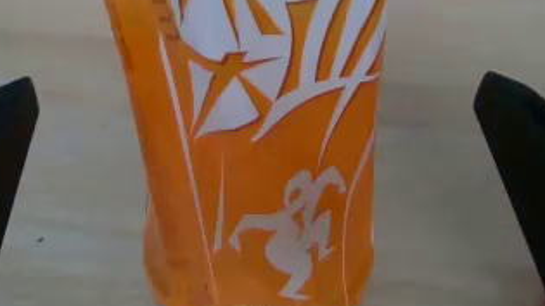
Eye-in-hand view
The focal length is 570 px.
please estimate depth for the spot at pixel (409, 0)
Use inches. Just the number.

13.8

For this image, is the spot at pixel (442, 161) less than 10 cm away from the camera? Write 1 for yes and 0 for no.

0

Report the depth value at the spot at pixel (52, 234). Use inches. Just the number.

8.6

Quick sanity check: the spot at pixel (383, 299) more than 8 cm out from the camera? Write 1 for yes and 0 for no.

1

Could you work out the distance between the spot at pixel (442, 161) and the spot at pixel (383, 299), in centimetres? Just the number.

7.6

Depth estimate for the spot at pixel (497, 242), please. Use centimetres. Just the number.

22.3

